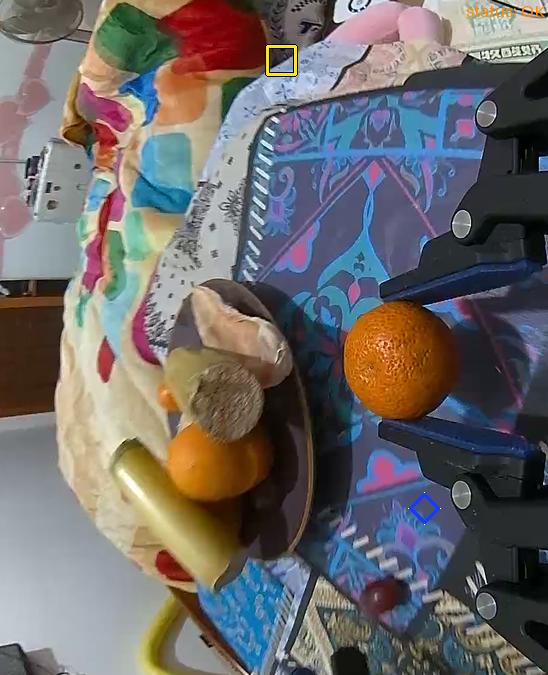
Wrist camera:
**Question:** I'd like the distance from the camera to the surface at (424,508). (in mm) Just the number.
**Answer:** 146

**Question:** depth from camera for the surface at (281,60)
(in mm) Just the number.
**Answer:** 432

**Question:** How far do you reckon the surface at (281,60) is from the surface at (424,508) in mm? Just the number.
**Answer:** 558

